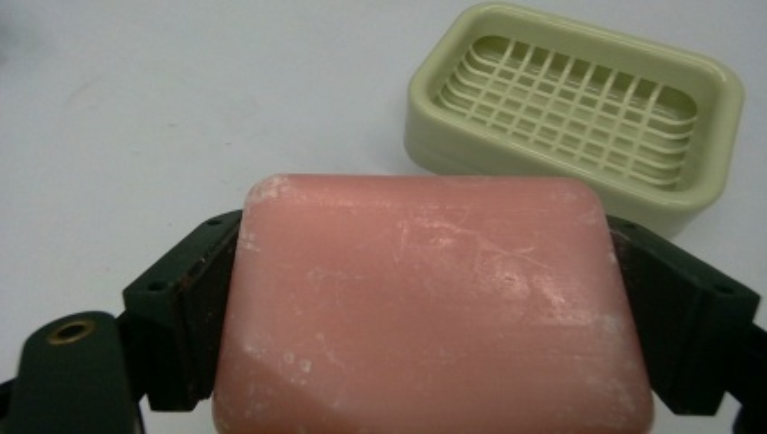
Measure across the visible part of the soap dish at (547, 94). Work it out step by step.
Actual span ≈ 11.9 cm
Edges: (418, 72), (729, 158)
Span in pixels = √((729 − 418)² + (158 − 72)²) = 323 px
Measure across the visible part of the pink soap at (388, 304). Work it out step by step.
Actual span ≈ 7.2 cm
Edges: (229, 303), (629, 306)
Span in pixels = √((629 − 229)² + (306 − 303)²) = 400 px
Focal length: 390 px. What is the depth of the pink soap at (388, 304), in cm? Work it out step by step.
Depth = focal length × actual span / span in pixels = 390 × 7.2 / 400 = 7.0 cm
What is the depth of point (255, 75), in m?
0.224
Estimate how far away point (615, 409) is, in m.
0.061
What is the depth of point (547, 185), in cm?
8.0
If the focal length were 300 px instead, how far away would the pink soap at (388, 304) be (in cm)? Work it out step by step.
Depth = focal length × actual span / span in pixels = 300 × 7.2 / 400 = 5.4 cm
